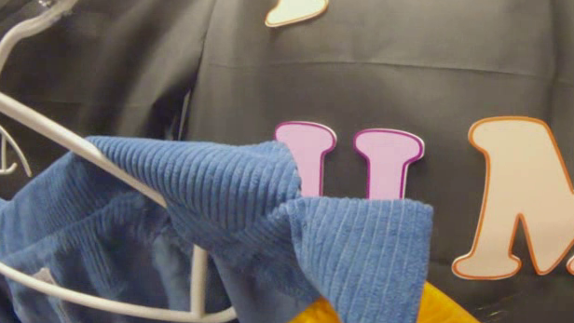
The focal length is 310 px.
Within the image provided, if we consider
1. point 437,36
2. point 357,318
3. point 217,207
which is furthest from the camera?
point 437,36

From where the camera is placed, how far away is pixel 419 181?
1.452 feet

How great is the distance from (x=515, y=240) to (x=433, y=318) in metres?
0.405

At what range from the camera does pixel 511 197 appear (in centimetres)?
34.6

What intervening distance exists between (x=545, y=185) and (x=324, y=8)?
0.603m

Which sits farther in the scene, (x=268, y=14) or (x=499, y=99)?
(x=268, y=14)

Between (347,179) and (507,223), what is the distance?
0.287 m

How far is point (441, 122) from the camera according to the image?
424mm

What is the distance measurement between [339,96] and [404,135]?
0.515ft

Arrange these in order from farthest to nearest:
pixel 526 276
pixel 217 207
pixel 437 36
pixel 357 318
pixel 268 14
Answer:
pixel 268 14, pixel 437 36, pixel 526 276, pixel 217 207, pixel 357 318

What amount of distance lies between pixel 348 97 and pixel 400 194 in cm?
22.1

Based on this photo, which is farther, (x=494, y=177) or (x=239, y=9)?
(x=239, y=9)

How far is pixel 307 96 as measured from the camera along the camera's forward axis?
58.1 centimetres

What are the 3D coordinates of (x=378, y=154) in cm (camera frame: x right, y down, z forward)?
(15.2, -1.4, 47.8)

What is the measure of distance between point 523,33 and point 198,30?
2.759ft

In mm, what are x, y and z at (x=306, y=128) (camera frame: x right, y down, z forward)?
(36, -71, 570)

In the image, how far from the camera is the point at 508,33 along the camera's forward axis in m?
0.359

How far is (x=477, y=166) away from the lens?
386 millimetres

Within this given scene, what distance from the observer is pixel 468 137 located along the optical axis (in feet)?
1.250

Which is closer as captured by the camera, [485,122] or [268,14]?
[485,122]

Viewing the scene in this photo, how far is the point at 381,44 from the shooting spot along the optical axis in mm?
499

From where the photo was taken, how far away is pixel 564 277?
0.295 meters

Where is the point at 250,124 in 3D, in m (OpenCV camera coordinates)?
(-0.085, -0.092, 0.666)
